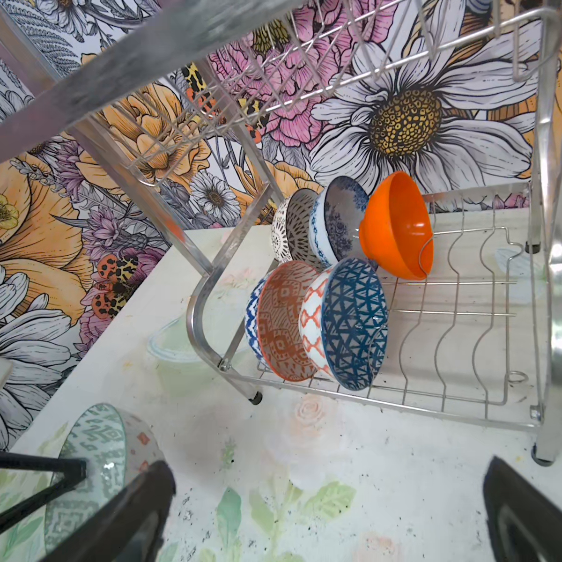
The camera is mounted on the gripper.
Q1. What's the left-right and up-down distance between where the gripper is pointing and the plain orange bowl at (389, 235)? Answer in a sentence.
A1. Go 2.6 inches to the right and 0.0 inches up.

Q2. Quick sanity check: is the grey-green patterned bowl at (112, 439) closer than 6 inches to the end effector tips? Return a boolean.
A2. False

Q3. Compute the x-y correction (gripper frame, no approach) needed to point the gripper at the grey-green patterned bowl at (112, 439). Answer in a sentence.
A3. Aligning the claw with the grey-green patterned bowl at (112, 439) in the end effector's frame takes 7.5 inches to the left and 5.7 inches down.

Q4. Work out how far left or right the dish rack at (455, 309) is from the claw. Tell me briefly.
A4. About 6.2 inches to the right, I think.

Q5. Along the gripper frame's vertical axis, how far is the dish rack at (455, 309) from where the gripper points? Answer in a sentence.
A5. For the arm to point straight at the dish rack at (455, 309), its up/down shift in gripper coordinates is 3.6 inches down.

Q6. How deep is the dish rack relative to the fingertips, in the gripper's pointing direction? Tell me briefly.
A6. Roughly 10.4 inches.

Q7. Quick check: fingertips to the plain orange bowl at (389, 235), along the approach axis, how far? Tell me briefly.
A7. About 9.3 inches, forward only.

